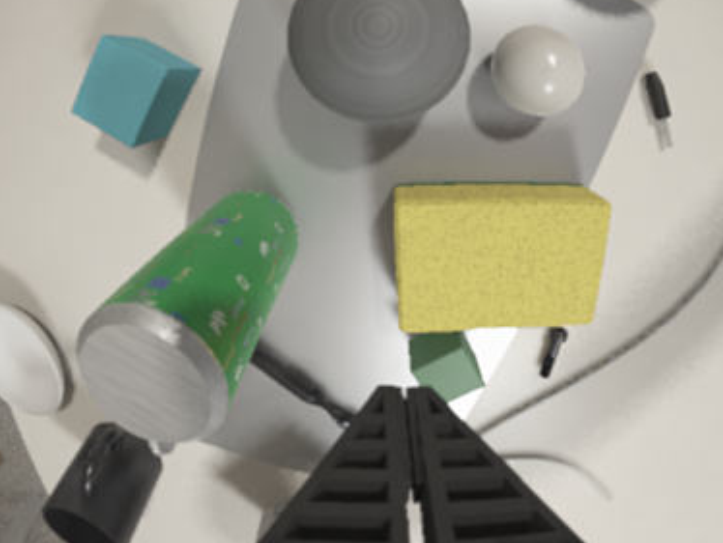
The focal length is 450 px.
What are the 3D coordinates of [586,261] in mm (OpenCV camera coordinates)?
(109, -6, 198)

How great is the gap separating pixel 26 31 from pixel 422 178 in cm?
25.5

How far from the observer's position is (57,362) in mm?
262

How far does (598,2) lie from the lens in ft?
0.586

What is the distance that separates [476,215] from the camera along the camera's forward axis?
0.632 feet

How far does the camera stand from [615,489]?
0.321 m

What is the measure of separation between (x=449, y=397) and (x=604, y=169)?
154 millimetres

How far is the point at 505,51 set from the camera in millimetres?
168

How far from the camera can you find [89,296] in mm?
262

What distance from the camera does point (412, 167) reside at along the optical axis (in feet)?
0.728

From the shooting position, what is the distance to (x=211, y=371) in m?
0.117

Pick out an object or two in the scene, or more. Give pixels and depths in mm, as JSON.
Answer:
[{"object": "ball", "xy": [377, 37], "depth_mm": 133}, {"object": "cube", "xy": [445, 364], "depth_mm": 231}, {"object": "block", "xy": [134, 89], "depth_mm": 171}, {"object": "bolt", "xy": [551, 350], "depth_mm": 252}, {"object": "can", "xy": [190, 321], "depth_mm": 116}, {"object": "sponge", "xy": [497, 254], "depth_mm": 200}]

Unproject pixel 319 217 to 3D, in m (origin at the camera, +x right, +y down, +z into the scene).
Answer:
(-0.022, -0.029, 0.235)
